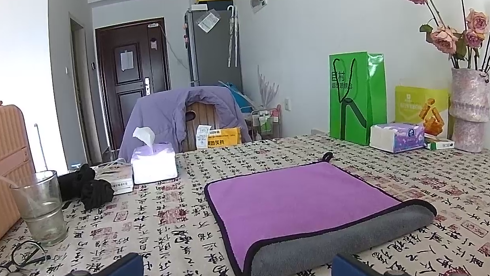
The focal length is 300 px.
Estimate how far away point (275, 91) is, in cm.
245.0
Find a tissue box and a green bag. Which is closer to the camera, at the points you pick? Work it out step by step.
Tissue box: at (152, 164), depth ≈ 64.6 cm
Green bag: at (357, 75), depth ≈ 77.5 cm
Compare the depths: 64.6 < 77.5
Closer: tissue box
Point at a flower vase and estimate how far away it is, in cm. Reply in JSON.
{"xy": [469, 109], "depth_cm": 62.8}
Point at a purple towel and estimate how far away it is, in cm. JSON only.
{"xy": [264, 209], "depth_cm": 46.9}
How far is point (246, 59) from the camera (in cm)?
304.0
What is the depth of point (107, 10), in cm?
404.6
